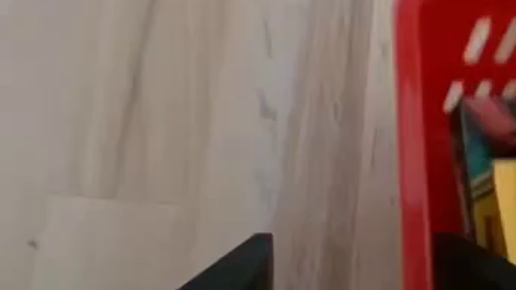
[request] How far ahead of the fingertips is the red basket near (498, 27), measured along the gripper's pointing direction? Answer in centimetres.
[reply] 1 centimetre.
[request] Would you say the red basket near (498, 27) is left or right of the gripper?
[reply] Right.
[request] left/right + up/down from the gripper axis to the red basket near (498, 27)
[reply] It's 0.030 m to the right and 0.047 m up in the gripper's frame.
